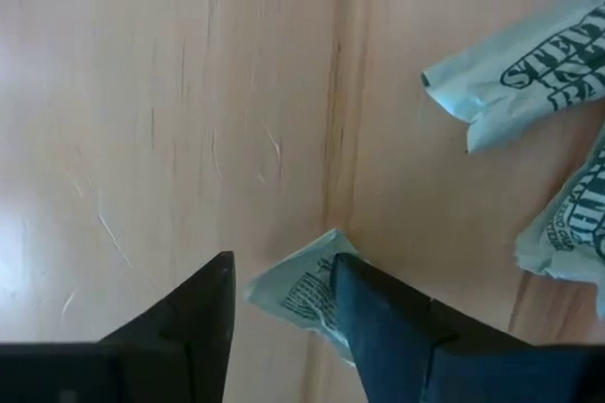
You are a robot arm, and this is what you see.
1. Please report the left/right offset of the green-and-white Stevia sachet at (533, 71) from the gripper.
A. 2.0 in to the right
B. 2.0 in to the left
A.
